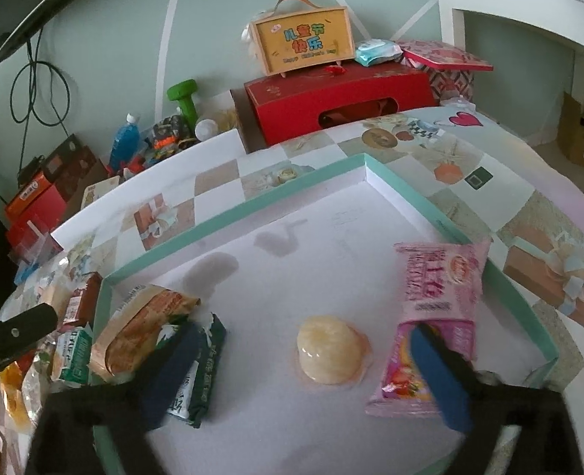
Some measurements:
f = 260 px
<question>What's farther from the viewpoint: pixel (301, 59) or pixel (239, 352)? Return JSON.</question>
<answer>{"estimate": "pixel (301, 59)"}</answer>
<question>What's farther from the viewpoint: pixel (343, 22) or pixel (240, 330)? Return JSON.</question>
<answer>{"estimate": "pixel (343, 22)"}</answer>
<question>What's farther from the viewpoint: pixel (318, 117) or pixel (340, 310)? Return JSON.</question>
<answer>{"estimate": "pixel (318, 117)"}</answer>
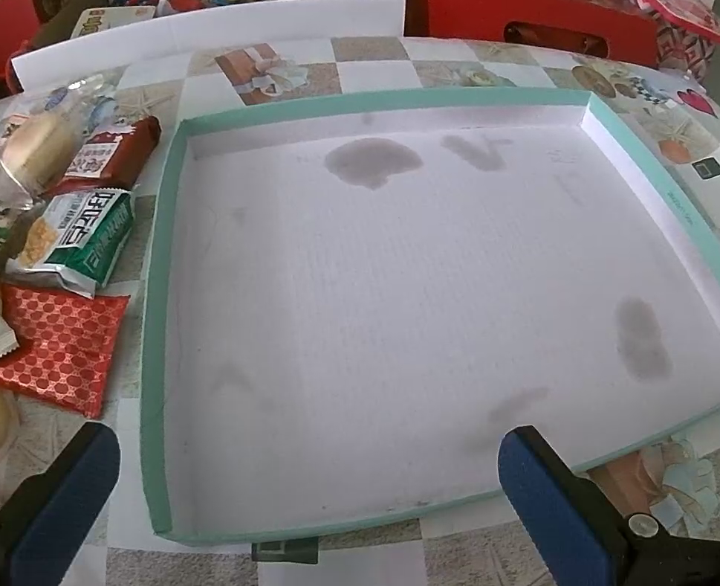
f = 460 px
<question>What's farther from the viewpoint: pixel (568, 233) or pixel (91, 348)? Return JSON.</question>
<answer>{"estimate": "pixel (568, 233)"}</answer>
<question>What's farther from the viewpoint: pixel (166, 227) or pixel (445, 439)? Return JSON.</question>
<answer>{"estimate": "pixel (166, 227)"}</answer>
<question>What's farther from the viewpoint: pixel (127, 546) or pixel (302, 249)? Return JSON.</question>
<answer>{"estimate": "pixel (302, 249)"}</answer>
